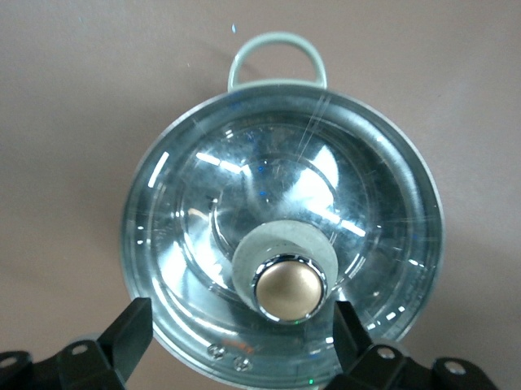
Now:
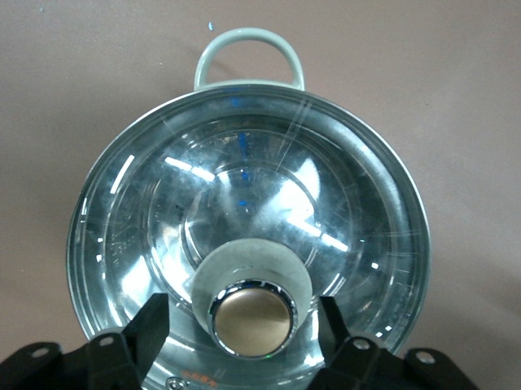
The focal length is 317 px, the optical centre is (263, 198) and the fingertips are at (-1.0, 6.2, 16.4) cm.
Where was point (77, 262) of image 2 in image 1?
[127, 246]
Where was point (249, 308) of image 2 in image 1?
[286, 278]
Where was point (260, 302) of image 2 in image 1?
[295, 273]
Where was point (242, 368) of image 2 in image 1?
[274, 342]
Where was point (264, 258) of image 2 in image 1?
[295, 237]
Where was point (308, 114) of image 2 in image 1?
[331, 109]
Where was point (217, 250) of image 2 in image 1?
[254, 231]
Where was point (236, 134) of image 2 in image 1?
[261, 128]
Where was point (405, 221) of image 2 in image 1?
[420, 204]
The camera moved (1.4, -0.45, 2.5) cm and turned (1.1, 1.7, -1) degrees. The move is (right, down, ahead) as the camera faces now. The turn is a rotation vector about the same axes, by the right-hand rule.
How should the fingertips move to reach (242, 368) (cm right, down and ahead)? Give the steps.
In image 1: (274, 342)
Lens distortion: small
With the camera's turn undone = (274, 342) rotated by (-1.1, -1.7, 1) degrees = (262, 349)
Shift in x = 262 - 242 = 20 px
Pixels from centre = 262 - 263 = -1 px
Depth = (focal length * move right - pixels from centre * move ahead) / shift = (317 * 1.4 - (-1) * 2.5) / 20 = (443.8 - (-2.5)) / 20 = 446.3 / 20 = 22.3 cm
Right of the camera = (x - centre x) * depth / focal length = (242 - 263) * 22.3 / 317 = -1.5 cm
Down from the camera = (y - centre y) * depth / focal length = (368 - 198) * 22.3 / 317 = 12.0 cm
From the fingertips = (right, down, depth) - fingertips = (-1.5, 12.0, 22.3) - (-1.0, 6.2, 16.4) = (-0.5, 5.8, 5.9) cm
If I closed now, would that point be between the fingertips? no
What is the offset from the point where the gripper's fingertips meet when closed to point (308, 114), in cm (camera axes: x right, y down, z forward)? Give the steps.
In image 1: (331, 109)
Lens distortion: small, but there's too little parallax to triangulate reliably
Depth by eye: about 19.2 cm
Right of the camera = (x - centre x) * depth / focal length = (308 - 263) * 19.2 / 317 = 2.7 cm
Down from the camera = (y - centre y) * depth / focal length = (114 - 198) * 19.2 / 317 = -5.1 cm
From the fingertips = (right, down, depth) - fingertips = (2.7, -5.1, 19.2) - (-1.0, 6.2, 16.4) = (3.7, -11.3, 2.8) cm
If I closed now, would that point be between the fingertips? no
